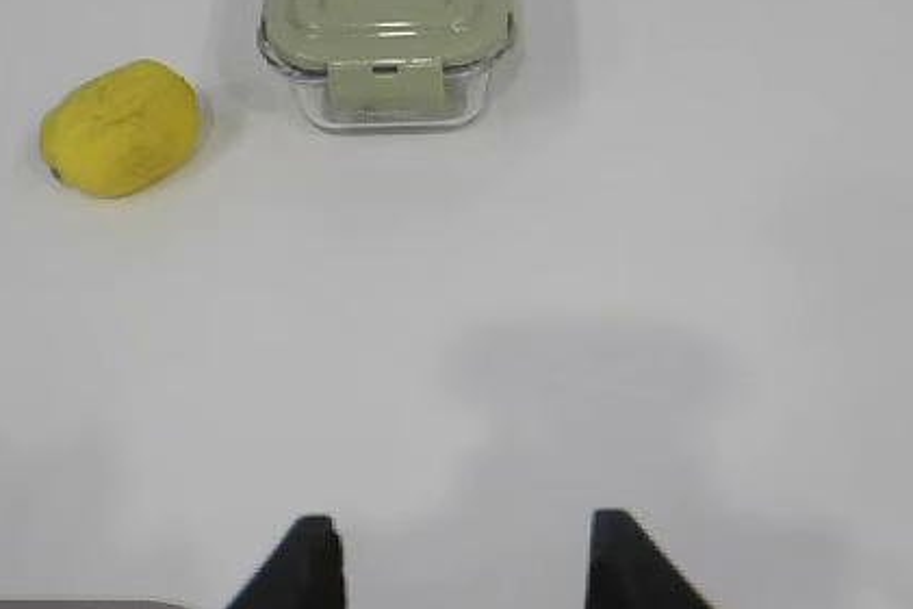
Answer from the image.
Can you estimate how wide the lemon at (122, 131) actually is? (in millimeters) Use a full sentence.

To fit around the lemon at (122, 131), the fingers should spread 46 millimeters.

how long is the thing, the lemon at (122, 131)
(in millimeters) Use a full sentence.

The real-world length of the lemon at (122, 131) comes to approximately 67 millimeters.

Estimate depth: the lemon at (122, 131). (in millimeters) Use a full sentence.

The z-distance from the camera to the lemon at (122, 131) is 431 millimeters.

